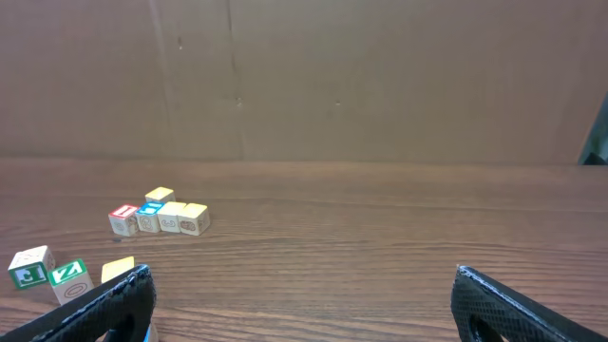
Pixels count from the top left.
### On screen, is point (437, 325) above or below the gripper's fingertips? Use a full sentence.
In the picture, point (437, 325) is below the gripper's fingertips.

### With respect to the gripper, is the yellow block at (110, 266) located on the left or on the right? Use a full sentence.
Compared with the jaws, the yellow block at (110, 266) is off to the left.

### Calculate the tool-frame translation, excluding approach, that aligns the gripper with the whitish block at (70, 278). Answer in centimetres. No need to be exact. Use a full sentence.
It's 24 centimetres left and 16 centimetres down in the gripper's frame.

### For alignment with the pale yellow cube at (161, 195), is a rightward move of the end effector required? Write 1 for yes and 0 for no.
0

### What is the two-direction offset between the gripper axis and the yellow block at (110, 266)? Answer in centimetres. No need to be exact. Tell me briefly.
You'd move 20 centimetres left and 16 centimetres down.

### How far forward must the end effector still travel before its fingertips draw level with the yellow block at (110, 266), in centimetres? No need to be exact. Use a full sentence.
The axial distance from the jaws to the yellow block at (110, 266) is 18 centimetres.

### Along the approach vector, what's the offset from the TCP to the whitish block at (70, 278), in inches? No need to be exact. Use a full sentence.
For the fingertips to be even with the whitish block at (70, 278), the arm must advance 6 inches.

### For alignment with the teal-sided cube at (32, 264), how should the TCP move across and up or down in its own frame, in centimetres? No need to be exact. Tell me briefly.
Move 29 centimetres left and 16 centimetres down.

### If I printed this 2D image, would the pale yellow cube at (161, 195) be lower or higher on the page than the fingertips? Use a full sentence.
The pale yellow cube at (161, 195) is higher in the 2D image.

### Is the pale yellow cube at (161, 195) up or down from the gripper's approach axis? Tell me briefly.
The gripper should go down.

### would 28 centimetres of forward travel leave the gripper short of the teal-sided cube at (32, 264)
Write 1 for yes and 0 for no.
0

